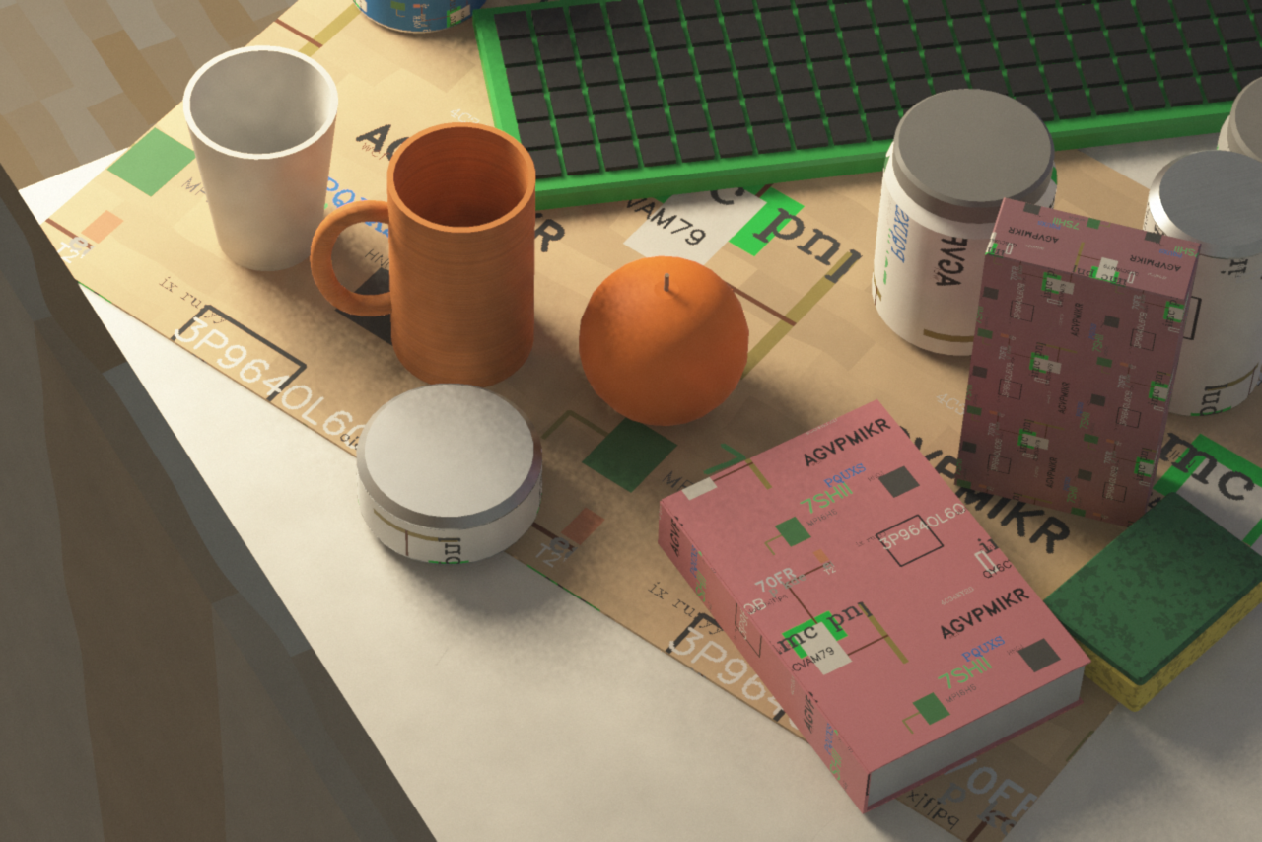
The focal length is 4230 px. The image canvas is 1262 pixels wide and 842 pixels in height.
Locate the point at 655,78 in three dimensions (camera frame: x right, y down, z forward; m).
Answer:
(0.012, -0.170, 2.101)

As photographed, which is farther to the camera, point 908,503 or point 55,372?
point 908,503

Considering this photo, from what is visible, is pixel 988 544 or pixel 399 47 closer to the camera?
pixel 988 544

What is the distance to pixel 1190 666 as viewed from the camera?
6.248ft

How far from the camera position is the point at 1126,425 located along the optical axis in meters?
1.895

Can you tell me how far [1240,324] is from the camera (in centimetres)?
193.9

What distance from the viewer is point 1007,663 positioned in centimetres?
186.1

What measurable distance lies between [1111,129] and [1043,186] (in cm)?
15.9

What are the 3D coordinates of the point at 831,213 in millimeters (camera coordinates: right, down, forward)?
(98, -102, 2068)

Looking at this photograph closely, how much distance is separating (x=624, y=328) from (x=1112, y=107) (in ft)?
1.022

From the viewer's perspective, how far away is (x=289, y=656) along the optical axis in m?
1.310

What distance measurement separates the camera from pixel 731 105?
2088mm

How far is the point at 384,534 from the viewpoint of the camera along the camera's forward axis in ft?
6.310

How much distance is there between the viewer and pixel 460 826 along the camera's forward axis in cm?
184.1

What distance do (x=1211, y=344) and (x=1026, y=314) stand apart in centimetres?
12.9

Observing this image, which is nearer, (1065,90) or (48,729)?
(48,729)

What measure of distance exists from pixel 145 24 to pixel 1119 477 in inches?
65.79

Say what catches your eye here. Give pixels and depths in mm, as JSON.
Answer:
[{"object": "keyboard", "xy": [835, 81], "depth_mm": 2100}, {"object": "box", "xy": [1074, 362], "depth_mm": 1873}]
